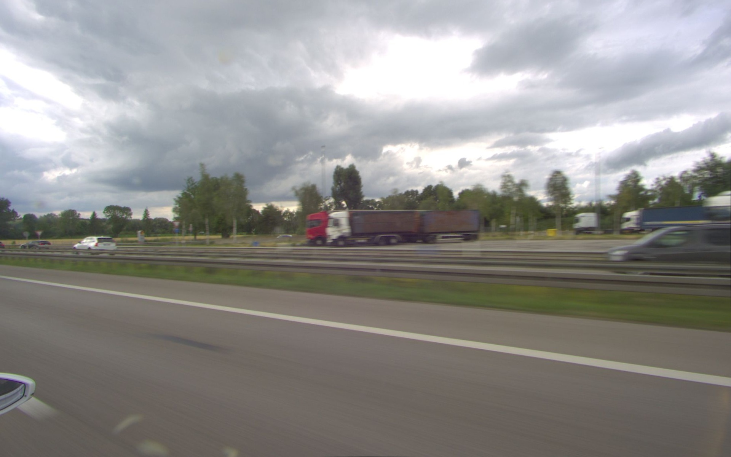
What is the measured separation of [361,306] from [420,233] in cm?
3726

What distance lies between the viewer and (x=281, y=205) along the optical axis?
259ft

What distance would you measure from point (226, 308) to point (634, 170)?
275 feet

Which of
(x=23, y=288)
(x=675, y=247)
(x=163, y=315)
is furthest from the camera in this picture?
(x=675, y=247)

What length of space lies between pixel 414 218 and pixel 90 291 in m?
34.8

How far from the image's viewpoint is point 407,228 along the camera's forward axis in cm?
4255

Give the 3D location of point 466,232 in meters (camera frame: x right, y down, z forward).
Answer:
(11.97, -0.39, 44.59)

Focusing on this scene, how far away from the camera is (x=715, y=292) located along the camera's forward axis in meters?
6.33

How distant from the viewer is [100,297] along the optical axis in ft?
31.0

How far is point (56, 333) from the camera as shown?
595 centimetres

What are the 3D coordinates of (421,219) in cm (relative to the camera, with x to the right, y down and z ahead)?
(651, -176, 4412)

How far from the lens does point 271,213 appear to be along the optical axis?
77734mm

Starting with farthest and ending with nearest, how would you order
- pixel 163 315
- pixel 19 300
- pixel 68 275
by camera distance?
pixel 68 275 → pixel 19 300 → pixel 163 315

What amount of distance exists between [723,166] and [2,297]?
84.1 m

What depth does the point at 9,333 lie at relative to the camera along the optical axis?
6005 mm

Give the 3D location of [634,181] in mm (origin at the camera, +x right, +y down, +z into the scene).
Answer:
(50608, -9740, 70402)

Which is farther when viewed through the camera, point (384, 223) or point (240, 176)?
point (240, 176)

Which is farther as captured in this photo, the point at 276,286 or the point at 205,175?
the point at 205,175

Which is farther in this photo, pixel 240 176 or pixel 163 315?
pixel 240 176

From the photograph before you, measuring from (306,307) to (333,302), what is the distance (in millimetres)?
795

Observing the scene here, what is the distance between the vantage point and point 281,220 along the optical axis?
259 ft

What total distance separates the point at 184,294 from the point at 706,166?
79887 mm

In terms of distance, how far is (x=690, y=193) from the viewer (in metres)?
64.6
